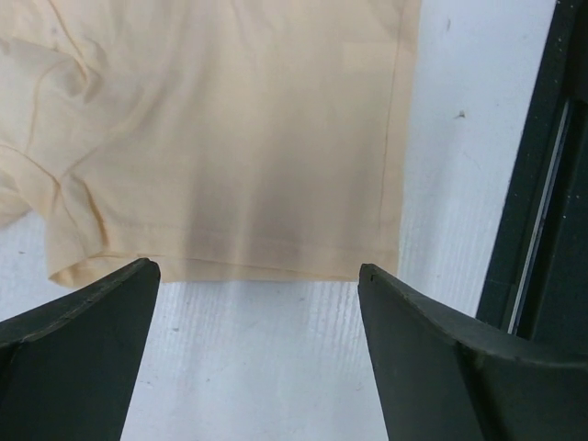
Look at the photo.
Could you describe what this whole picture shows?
A piece of thin beige fabric lies on a pale, speckled surface, mostly flat but bunched up on the left. Two dark gripper fingers reach in from the bottom corners. A black object with a long narrow strip runs along the right side.

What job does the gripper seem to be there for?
Handling cloth, perhaps folding or flattening it

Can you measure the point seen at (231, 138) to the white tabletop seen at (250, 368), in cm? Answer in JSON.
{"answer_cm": 13.5}

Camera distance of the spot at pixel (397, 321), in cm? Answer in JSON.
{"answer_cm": 10.4}

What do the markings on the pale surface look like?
Small scattered specks and smudges

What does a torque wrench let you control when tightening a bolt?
How much torque is applied

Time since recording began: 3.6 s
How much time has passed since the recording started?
3.6 seconds

